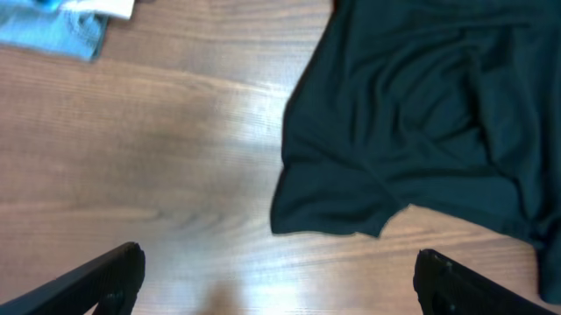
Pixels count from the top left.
<question>If I'm looking through this camera, how far away is point (352, 248)? Answer in meters.</question>
<answer>Approximately 0.378m.</answer>
<question>From the camera, how far is point (221, 59)? Answer in meters.</question>
<answer>Approximately 0.322m.</answer>
<question>Point (387, 209) to point (171, 289), how far? Answer in meters.</question>
<answer>Approximately 0.288m.</answer>
<question>Looking at this photo, what's the depth of point (171, 289)? Answer in meters.</question>
<answer>Approximately 0.343m.</answer>
<question>What's the depth of point (86, 81) in this frame? Answer in meters.</question>
<answer>Approximately 0.301m.</answer>
